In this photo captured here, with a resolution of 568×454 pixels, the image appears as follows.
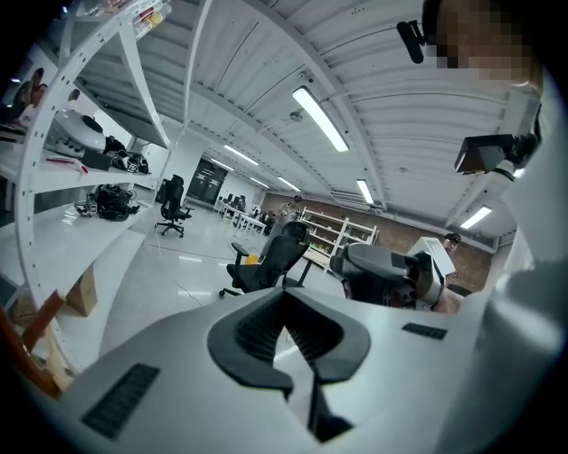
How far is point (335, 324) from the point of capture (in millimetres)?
57

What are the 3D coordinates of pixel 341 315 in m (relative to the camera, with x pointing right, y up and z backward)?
(0.031, -0.048, -0.062)

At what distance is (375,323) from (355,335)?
15 millimetres

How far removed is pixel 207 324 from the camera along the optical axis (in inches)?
2.04

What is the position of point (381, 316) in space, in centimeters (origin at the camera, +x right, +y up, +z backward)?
(5.2, -4.8, -5.4)

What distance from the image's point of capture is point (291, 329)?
94 millimetres

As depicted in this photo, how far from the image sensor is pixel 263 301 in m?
0.08

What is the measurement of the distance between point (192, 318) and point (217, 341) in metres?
0.02

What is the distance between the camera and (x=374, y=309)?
0.06 metres

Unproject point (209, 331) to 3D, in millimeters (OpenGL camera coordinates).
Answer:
(-35, -49, -48)

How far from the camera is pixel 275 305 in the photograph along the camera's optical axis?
0.305 feet

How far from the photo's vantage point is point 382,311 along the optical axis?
0.06m

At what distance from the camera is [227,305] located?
7.3cm

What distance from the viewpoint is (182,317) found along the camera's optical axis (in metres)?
0.05
